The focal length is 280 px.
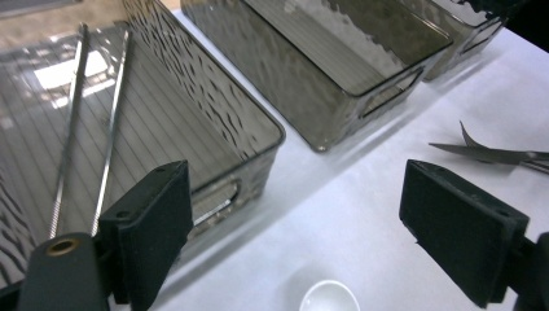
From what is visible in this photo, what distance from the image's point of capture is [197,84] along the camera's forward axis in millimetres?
239

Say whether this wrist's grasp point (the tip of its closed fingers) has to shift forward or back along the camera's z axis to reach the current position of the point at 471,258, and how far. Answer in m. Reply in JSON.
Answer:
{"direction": "back", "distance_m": 0.044}

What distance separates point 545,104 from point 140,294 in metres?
0.495

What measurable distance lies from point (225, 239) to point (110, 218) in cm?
14.9

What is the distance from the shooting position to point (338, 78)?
320 mm

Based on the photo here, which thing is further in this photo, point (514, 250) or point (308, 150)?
point (308, 150)

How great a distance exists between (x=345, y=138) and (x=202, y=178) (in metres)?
0.135

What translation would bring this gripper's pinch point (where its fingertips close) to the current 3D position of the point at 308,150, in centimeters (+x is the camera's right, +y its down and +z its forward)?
(2.2, -1.2, 14.7)

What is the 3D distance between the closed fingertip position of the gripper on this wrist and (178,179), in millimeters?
48

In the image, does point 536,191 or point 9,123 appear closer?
point 9,123

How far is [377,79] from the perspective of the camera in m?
0.331

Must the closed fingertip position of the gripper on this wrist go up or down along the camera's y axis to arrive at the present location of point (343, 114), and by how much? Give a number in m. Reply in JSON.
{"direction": "up", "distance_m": 0.038}

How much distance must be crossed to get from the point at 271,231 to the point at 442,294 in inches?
5.36

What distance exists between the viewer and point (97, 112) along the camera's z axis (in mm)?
243

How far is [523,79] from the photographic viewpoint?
38.5 centimetres

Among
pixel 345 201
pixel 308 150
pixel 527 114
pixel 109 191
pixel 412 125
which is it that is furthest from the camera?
pixel 527 114

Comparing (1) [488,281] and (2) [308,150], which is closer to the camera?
(1) [488,281]

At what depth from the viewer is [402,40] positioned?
299 mm

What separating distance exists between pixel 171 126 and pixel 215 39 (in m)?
0.121

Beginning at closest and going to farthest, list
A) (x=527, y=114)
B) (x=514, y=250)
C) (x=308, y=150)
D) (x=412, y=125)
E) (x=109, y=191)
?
1. (x=514, y=250)
2. (x=109, y=191)
3. (x=308, y=150)
4. (x=412, y=125)
5. (x=527, y=114)

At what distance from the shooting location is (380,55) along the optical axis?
1.076ft

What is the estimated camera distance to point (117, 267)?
0.212 ft

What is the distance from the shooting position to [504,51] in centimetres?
41.7

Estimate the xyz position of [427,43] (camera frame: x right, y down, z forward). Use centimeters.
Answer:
(15.4, -11.3, 28.0)

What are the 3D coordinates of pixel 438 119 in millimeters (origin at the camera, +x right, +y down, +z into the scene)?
(184, -40, 314)

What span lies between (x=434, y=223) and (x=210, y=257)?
155 millimetres

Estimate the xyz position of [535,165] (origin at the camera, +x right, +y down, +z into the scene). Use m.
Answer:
(0.273, 0.010, 0.292)
